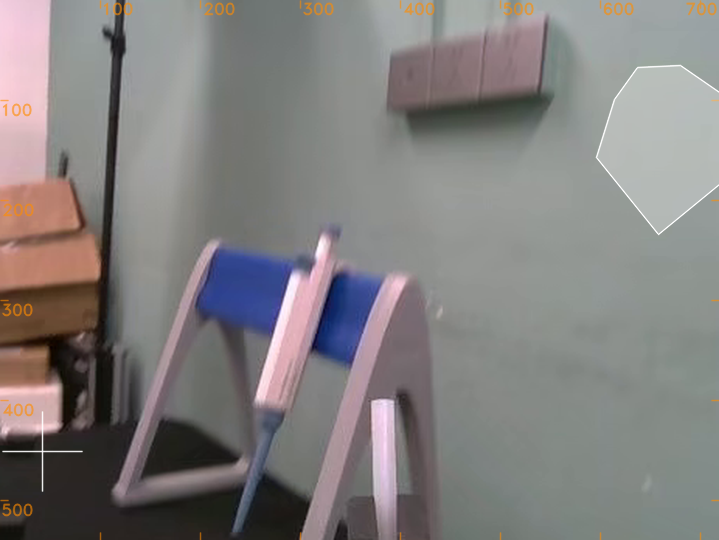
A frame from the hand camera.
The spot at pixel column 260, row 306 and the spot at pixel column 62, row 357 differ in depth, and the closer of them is the spot at pixel column 260, row 306.
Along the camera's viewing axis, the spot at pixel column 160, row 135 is one hundred sixty-four centimetres out.
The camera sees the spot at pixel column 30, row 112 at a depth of two hundred fifty-two centimetres.
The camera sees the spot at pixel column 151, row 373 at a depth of one hundred sixty-six centimetres.
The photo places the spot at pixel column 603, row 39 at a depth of seventy-two centimetres.
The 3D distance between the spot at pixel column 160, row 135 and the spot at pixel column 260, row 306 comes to one hundred twenty-three centimetres.
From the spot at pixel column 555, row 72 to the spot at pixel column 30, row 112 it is two hundred forty-two centimetres.
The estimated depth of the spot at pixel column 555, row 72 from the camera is seventy-six centimetres.
